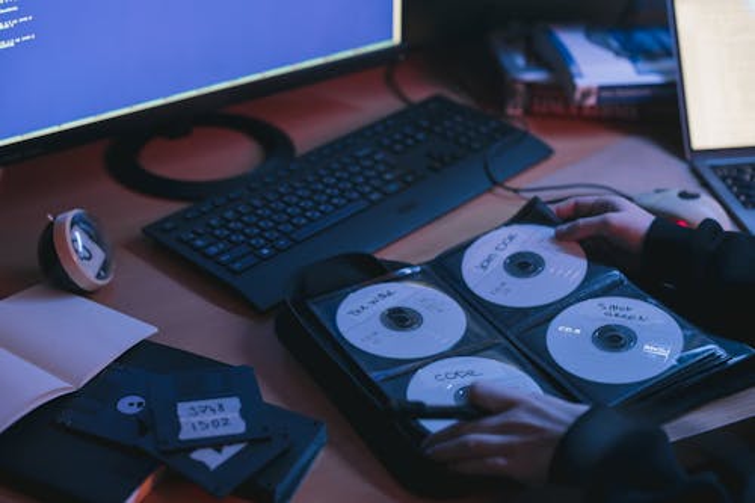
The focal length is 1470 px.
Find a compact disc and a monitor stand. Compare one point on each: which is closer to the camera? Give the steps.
Compact disc: at (615, 340), depth: about 129.9 cm
Monitor stand: at (194, 188), depth: about 153.9 cm
Depths: 129.9 < 153.9
Closer: compact disc
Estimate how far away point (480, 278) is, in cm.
136.8
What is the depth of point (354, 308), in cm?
132.4
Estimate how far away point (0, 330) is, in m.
1.314
